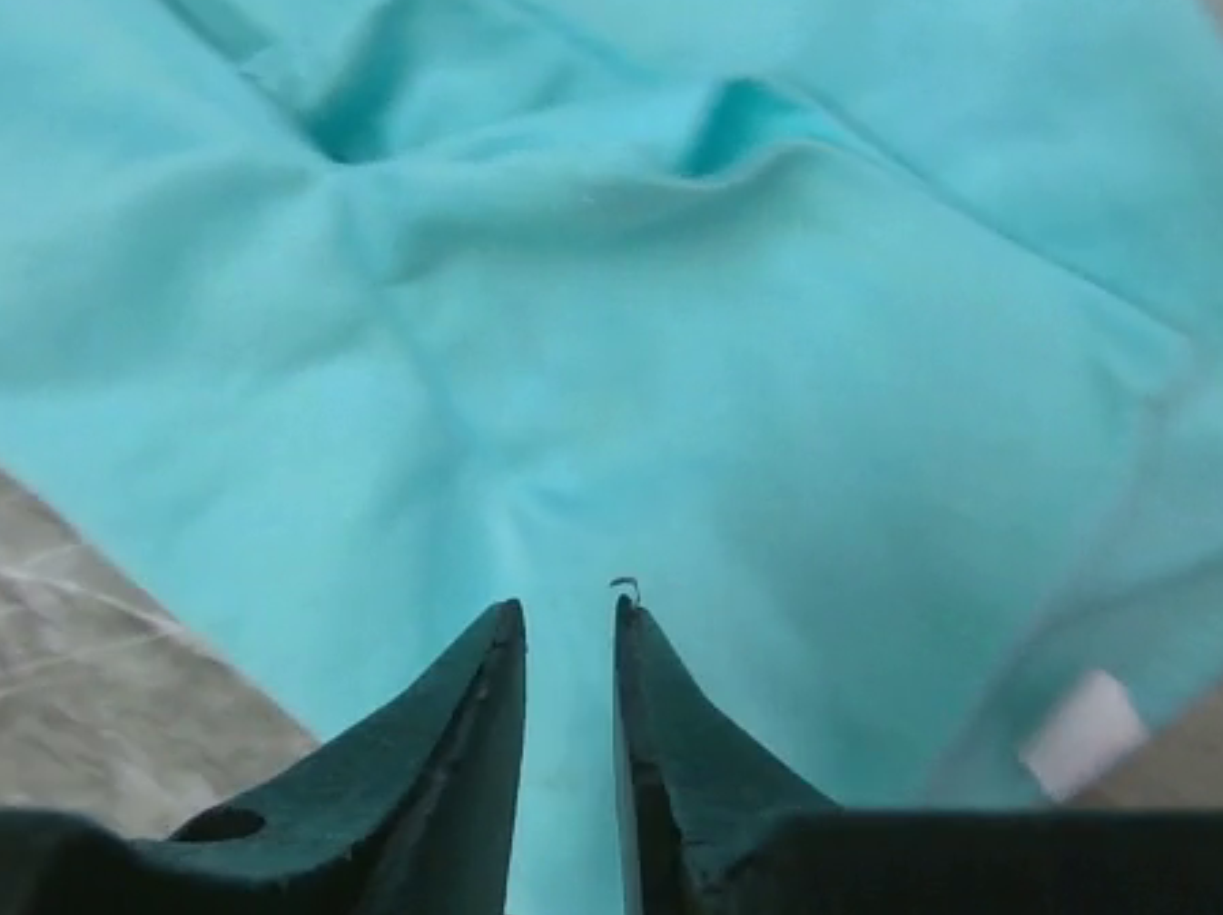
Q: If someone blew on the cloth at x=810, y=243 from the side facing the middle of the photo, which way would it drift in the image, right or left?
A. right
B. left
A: A. right
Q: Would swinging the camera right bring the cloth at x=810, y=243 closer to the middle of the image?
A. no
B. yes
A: B. yes
